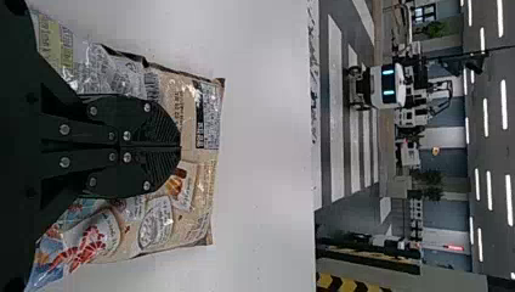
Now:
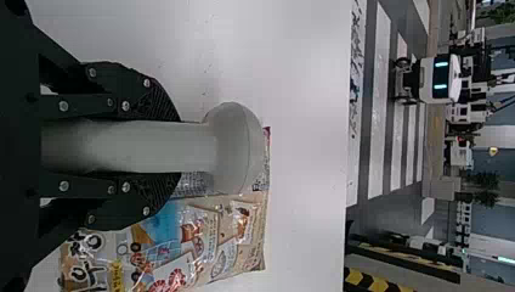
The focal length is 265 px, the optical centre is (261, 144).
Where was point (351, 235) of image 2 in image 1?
[320, 238]
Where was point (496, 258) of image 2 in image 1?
[446, 247]
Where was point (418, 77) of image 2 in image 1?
[369, 84]
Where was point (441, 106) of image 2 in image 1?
[390, 111]
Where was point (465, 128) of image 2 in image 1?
[411, 131]
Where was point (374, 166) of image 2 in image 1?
[335, 170]
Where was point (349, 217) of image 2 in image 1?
[316, 221]
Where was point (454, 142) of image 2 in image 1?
[404, 144]
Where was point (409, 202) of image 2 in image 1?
[369, 203]
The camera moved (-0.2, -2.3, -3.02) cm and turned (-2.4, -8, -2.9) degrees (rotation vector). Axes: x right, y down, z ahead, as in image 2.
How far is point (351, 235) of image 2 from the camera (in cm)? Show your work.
In image 1: (320, 238)
Lens distortion: small
With the camera's turn undone = (320, 238) rotated by (2.4, 8, 2.9) degrees = (354, 233)
Disparity in x = 354 - 351 = 3 px, too small to triangulate
Estimated depth ≈ 256.0 cm
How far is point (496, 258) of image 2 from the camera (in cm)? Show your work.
In image 1: (446, 247)
Lens distortion: small
With the camera's turn undone = (446, 247) rotated by (2.4, 8, 2.9) degrees = (497, 257)
Disparity in x = 497 - 496 = 1 px, too small to triangulate
Estimated depth ≈ 1111.8 cm
